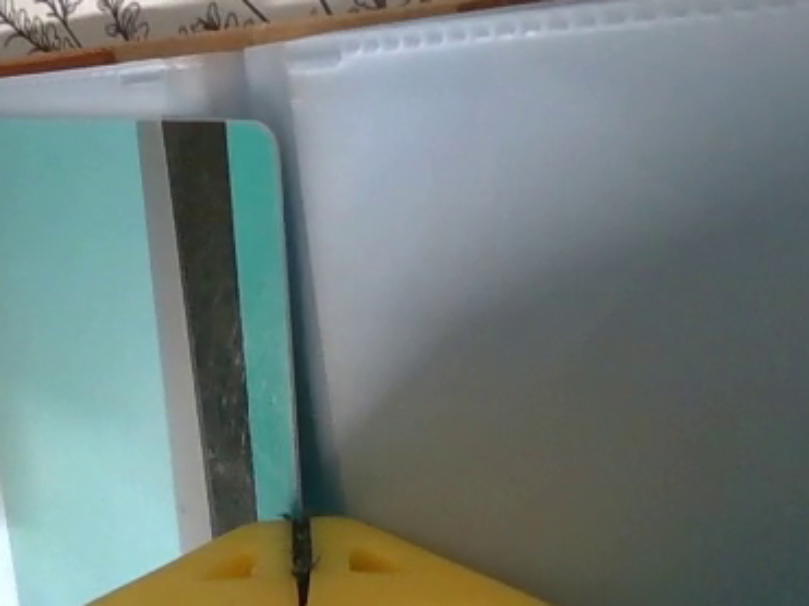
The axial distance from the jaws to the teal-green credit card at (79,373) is 0.02 m.
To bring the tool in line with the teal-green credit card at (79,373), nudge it left.
